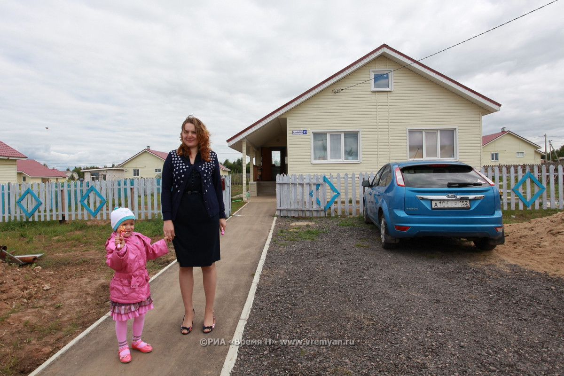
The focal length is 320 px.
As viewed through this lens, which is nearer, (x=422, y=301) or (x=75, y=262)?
(x=422, y=301)

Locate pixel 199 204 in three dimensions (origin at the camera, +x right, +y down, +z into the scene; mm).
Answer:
(-783, 153, 3010)

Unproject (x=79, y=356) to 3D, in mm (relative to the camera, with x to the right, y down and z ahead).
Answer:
(-1773, 1477, 2795)

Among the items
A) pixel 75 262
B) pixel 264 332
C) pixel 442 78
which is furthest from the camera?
pixel 442 78

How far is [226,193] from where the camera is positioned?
10773 mm

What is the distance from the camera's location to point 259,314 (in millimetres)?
3387

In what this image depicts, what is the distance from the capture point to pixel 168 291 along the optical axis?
430cm

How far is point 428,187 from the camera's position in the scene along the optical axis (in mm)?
5191

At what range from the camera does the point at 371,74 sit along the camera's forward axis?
13102 millimetres

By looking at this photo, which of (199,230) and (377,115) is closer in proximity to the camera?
(199,230)

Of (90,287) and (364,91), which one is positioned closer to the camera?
(90,287)

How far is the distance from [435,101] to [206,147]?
12.5m

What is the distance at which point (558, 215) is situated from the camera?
6.39m

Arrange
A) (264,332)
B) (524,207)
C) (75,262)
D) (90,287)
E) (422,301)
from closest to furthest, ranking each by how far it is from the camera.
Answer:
1. (264,332)
2. (422,301)
3. (90,287)
4. (75,262)
5. (524,207)

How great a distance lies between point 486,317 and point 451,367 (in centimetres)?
110

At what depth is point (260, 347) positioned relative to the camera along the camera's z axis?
277cm

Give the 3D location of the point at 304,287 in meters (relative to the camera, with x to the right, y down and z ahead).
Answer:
(0.30, 1.29, 4.14)

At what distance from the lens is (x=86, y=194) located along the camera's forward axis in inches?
420

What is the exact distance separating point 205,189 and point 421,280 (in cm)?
316

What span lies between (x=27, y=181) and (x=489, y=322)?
5897 centimetres

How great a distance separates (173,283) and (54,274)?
240 cm

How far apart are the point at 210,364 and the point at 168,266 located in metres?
3.06

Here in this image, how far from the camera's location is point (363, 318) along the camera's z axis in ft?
10.6
